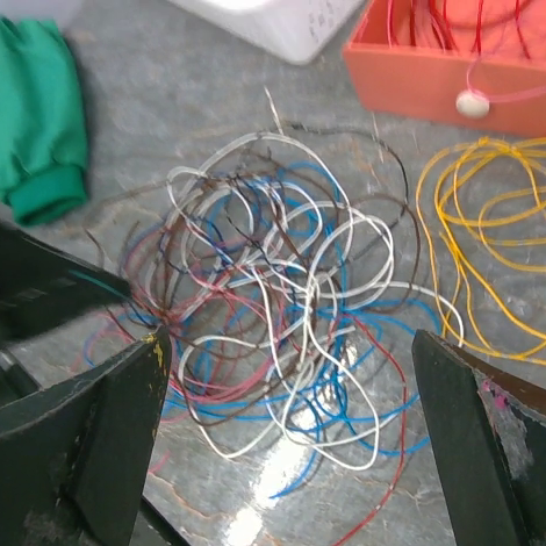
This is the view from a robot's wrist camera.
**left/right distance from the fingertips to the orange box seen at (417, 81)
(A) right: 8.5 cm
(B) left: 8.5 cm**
(A) right: 8.5 cm

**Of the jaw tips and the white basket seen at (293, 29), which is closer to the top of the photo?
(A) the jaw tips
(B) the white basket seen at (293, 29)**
(B) the white basket seen at (293, 29)

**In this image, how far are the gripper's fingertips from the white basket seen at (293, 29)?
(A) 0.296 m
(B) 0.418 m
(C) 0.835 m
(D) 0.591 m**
(A) 0.296 m

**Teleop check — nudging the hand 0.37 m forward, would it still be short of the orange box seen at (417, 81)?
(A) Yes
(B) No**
(B) No

